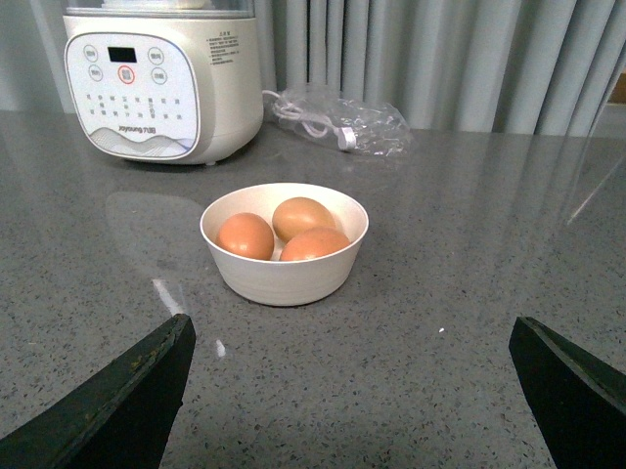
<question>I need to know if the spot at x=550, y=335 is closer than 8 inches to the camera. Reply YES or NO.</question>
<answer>YES.</answer>
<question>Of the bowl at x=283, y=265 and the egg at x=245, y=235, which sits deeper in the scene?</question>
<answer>The egg.</answer>
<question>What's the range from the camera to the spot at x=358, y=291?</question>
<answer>Approximately 11.2 inches.</answer>
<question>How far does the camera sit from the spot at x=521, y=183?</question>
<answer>Approximately 18.7 inches.</answer>
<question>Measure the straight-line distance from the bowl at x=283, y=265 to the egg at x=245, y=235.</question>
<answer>Approximately 2.1 inches.</answer>
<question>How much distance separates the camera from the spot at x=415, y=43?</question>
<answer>Approximately 24.9 inches.</answer>
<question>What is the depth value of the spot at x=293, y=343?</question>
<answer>Approximately 9.5 inches.</answer>
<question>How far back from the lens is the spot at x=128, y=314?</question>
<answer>Approximately 10.3 inches.</answer>
